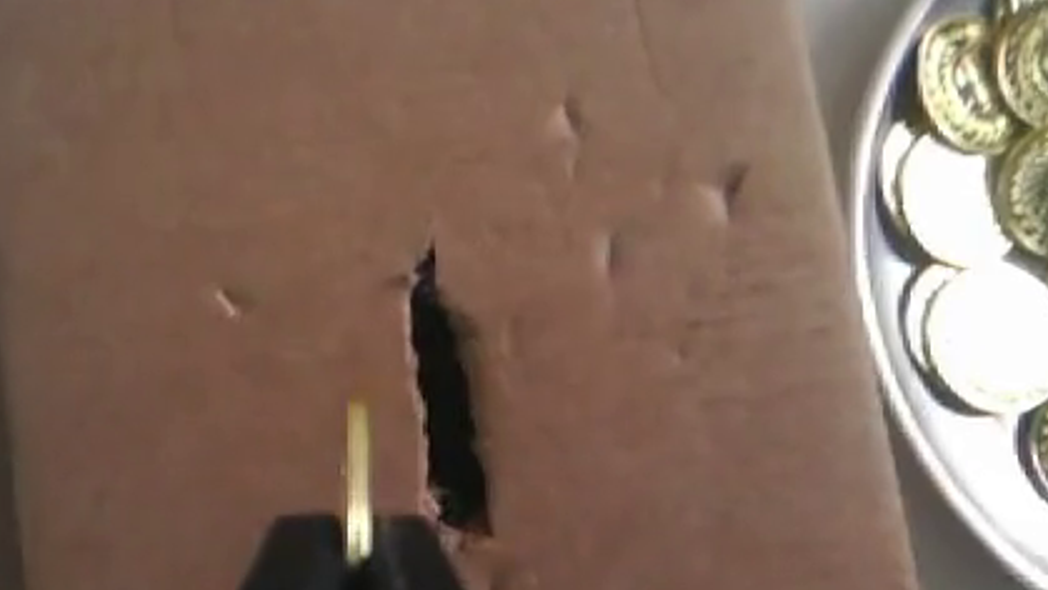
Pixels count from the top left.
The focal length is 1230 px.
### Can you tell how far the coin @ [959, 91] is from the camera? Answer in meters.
About 0.293m.

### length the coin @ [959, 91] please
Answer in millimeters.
I'd guess 32mm.

